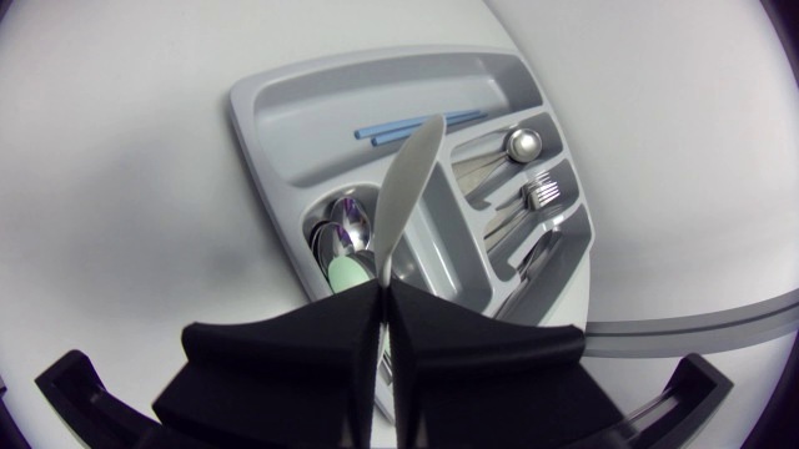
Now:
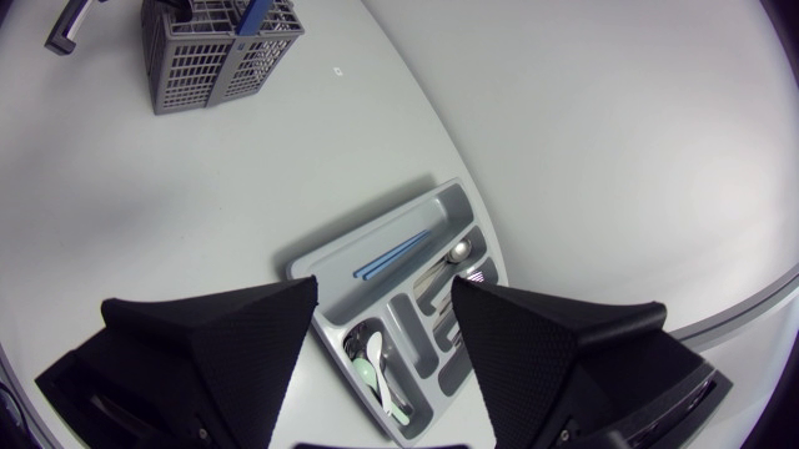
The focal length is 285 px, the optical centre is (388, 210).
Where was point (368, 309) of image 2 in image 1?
[360, 171]
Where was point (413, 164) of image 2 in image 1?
[457, 37]
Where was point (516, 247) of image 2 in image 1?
[592, 173]
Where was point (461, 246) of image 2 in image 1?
[528, 140]
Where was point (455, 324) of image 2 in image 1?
[519, 247]
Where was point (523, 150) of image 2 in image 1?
[593, 45]
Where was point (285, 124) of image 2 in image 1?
out of view
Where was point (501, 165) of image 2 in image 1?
[569, 64]
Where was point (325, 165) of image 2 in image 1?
[326, 9]
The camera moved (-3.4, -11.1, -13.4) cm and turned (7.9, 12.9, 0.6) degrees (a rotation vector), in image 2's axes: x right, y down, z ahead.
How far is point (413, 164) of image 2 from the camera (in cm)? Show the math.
Match in image 1: (457, 37)
Lens distortion: too large to triangulate
Estimated depth ≈ 52.1 cm
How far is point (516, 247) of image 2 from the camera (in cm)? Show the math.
Match in image 1: (592, 173)
Lens distortion: too large to triangulate
Estimated depth ≈ 71.6 cm
